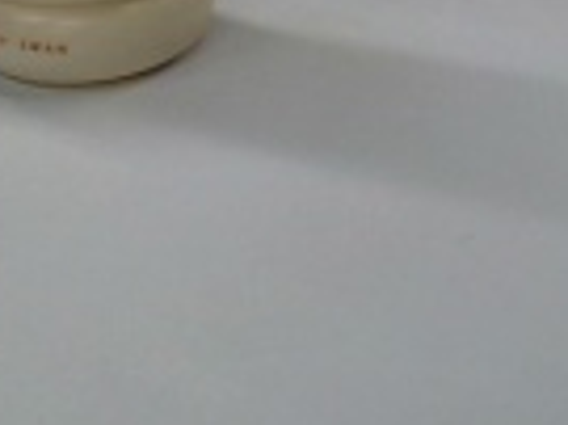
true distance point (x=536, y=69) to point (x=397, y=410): 0.17 metres
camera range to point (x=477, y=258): 0.25 metres
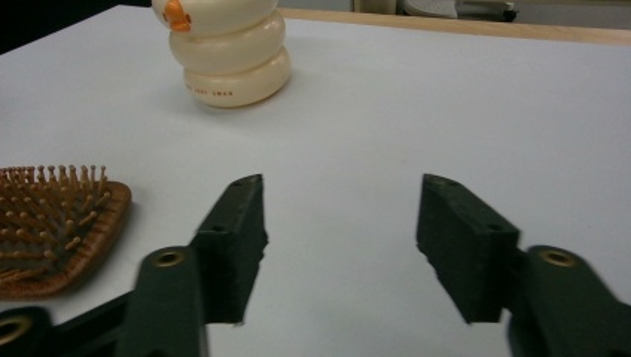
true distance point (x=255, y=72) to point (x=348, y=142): 0.10 metres
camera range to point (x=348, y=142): 0.24 metres
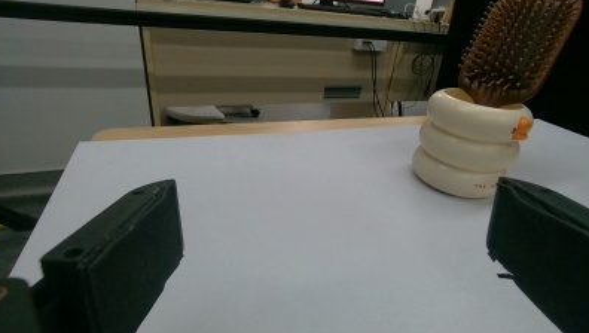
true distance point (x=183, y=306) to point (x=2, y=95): 1.38 metres
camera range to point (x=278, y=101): 1.57 metres
